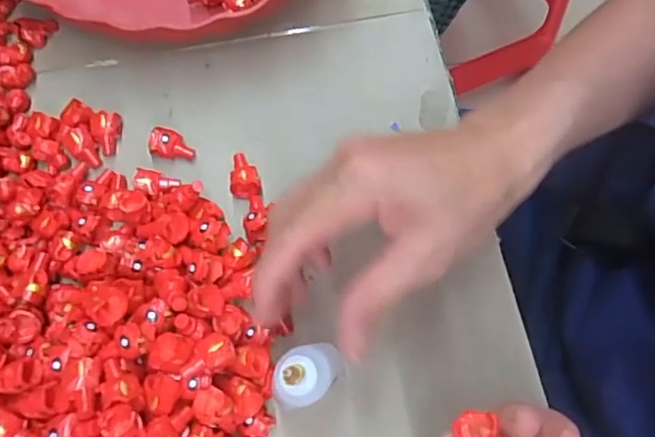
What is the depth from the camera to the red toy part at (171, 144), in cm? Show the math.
Edges: (147, 145), (195, 152)
True size parallel to the image plane ≈ 2.8 cm
Size in the image = √((195 − 147)² + (152 − 145)²) = 49 px
Focal length ≈ 590 px
Distance from the camera = focal length × true size ÷ size in the image = 590 × 2.8 ÷ 49 = 33.7 cm
